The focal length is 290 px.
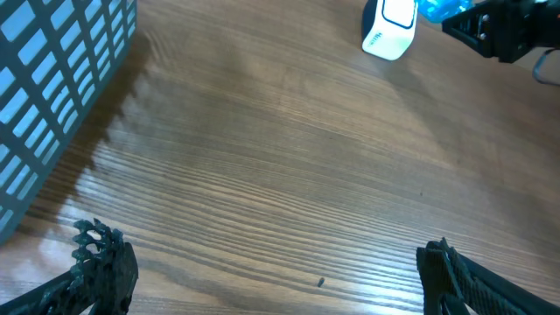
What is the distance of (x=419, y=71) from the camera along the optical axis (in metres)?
0.601

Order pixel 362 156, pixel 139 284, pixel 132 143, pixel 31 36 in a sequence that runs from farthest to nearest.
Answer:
1. pixel 362 156
2. pixel 132 143
3. pixel 139 284
4. pixel 31 36

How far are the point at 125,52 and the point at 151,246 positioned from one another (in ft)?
0.806

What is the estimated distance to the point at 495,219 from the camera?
1.670ft

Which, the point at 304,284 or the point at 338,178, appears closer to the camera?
the point at 304,284

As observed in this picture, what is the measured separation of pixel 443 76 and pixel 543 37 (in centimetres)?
34.1

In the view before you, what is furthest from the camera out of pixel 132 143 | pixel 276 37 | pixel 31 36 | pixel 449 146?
pixel 449 146

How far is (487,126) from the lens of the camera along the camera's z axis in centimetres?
60.8

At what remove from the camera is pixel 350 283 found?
373 millimetres

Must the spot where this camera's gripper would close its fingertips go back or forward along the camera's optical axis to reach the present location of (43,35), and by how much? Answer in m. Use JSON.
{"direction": "forward", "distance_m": 0.098}

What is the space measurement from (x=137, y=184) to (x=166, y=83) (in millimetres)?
148

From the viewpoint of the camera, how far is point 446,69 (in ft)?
2.093

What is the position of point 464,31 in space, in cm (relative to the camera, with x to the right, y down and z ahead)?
(23.1, -15.9, 35.4)

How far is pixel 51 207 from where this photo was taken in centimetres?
29.6

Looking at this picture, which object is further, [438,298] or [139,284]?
[139,284]

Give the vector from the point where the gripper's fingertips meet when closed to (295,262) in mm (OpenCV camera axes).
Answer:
(19, 99, 264)

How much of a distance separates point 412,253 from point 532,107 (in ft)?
1.897

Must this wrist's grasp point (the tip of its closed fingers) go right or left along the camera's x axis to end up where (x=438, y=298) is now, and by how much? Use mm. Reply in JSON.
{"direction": "right", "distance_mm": 48}

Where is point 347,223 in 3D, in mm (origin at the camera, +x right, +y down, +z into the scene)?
(95, 94, 406)

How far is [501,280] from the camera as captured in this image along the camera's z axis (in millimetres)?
67

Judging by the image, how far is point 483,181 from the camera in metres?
0.536

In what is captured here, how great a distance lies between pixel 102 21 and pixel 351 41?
1.440 feet

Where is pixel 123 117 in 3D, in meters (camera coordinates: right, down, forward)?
(-0.199, -0.051, 0.357)

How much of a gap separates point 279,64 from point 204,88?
13.9cm

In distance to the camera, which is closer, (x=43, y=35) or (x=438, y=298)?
(x=438, y=298)

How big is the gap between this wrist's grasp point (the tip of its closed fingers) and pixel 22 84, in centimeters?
22.0

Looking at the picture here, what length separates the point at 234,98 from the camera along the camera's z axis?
42.2 centimetres
